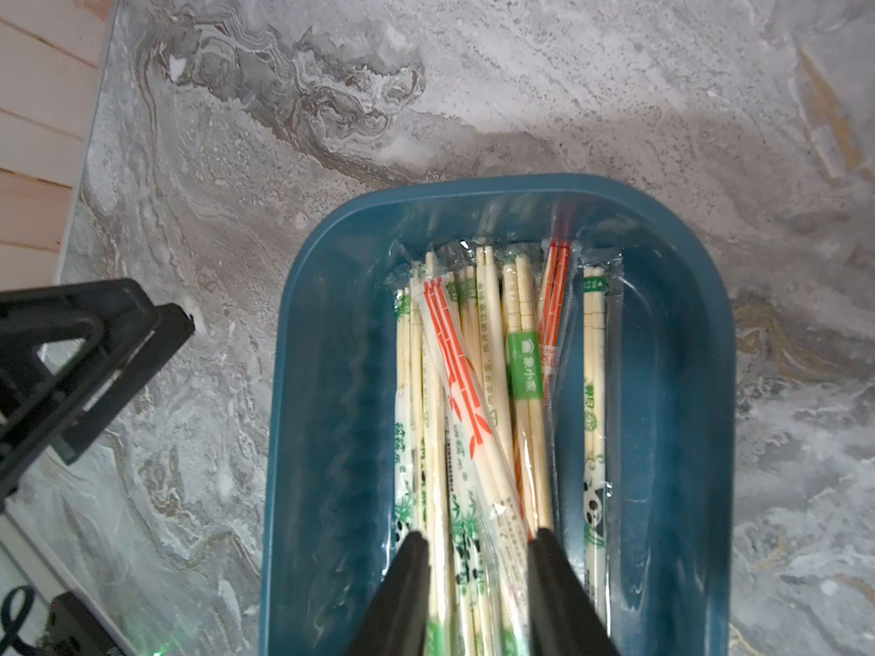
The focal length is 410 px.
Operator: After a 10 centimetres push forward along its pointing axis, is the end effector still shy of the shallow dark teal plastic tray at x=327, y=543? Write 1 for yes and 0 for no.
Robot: 0
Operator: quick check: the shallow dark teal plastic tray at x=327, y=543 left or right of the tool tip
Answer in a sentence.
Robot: The side of the gripper that the shallow dark teal plastic tray at x=327, y=543 is on is the left.
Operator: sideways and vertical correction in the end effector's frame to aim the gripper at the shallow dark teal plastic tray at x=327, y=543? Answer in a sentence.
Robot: To line the gripper up with the shallow dark teal plastic tray at x=327, y=543 in its own frame, it should move 7.7 centimetres left and 9.3 centimetres down.
